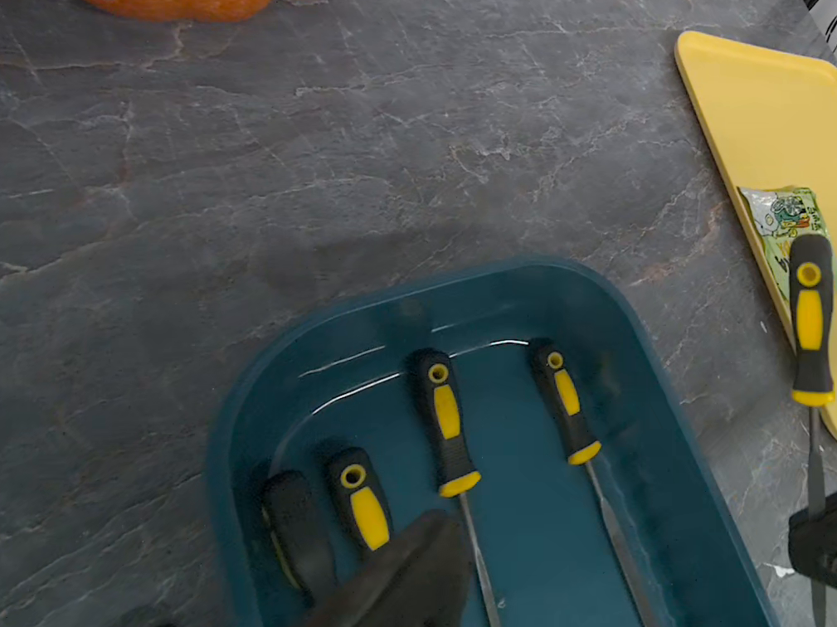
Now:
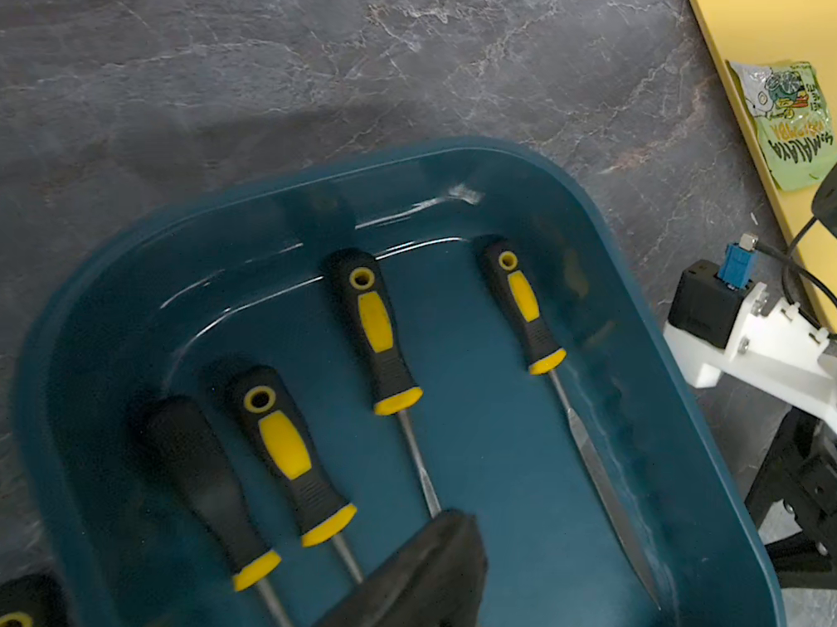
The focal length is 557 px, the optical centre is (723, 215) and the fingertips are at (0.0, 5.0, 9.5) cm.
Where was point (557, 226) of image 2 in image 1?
[598, 331]
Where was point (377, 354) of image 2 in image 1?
[446, 441]
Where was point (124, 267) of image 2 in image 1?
[282, 357]
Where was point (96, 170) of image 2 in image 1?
[238, 280]
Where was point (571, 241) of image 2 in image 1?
[608, 344]
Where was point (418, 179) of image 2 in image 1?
[488, 290]
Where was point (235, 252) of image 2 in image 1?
[342, 350]
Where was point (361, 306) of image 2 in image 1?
[436, 398]
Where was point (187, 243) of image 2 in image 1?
[322, 339]
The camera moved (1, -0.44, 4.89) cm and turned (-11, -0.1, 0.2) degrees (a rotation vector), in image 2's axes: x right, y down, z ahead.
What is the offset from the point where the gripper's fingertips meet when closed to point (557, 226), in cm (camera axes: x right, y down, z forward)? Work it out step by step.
Match in image 1: (598, 331)
Lens distortion: small
Corrected for the turn = (598, 331) rotated by (11, 0.1, -0.2) degrees = (602, 223)
Disparity in x = 602 - 557 = 45 px
Pixels from centre = 602 - 723 = -121 px
Depth = (focal length * move right - pixels from centre * move ahead) / disparity = (557 * 1 - (-121) * 4.89) / 45 = (557 - (-591.69)) / 45 = 1148.69 / 45 = 25.5 cm
Right of the camera = (x - centre x) * depth / focal length = (557 - 723) * 25.5 / 557 = -7.6 cm
Down from the camera = (y - centre y) * depth / focal length = (226 - 215) * 25.5 / 557 = 0.5 cm
Offset = (right, down, depth) - fingertips = (-7.6, 0.5, 25.5) - (0.0, 5.0, 9.5) = (-7.6, -4.5, 16.0) cm
Between the fingers? no
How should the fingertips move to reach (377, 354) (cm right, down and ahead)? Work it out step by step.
Match in image 1: (446, 441)
Lens distortion: small
Corrected for the turn = (446, 441) rotated by (11, 0.1, -0.2) degrees = (463, 325)
Disparity in x = 463 - 377 = 86 px
Pixels from centre = 463 - 723 = -260 px
Depth = (focal length * move right - pixels from centre * move ahead) / disparity = (557 * 1 - (-260) * 4.89) / 86 = (557 - (-1271.4)) / 86 = 1828.4 / 86 = 21.3 cm
Right of the camera ≈ -13.2 cm
Down from the camera ≈ 5.0 cm
Offset = (right, down, depth) - fingertips = (-13.2, 5.0, 21.3) - (0.0, 5.0, 9.5) = (-13.2, 0.0, 11.8) cm
Between the fingers? no
